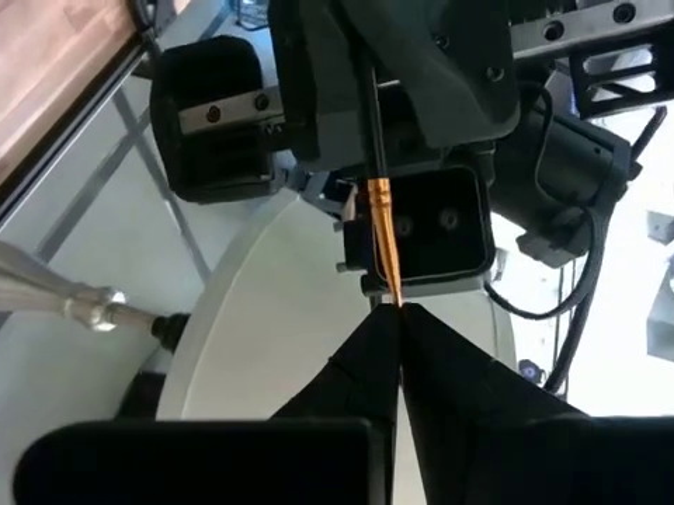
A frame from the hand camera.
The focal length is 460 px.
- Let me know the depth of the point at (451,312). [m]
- 0.314 meters.
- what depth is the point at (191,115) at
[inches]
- 6.9 inches.
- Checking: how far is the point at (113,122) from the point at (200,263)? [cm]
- 137.9 centimeters.
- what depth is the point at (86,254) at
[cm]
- 209.1 centimeters.
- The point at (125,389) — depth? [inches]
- 107.1 inches.
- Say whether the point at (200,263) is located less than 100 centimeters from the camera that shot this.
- No.
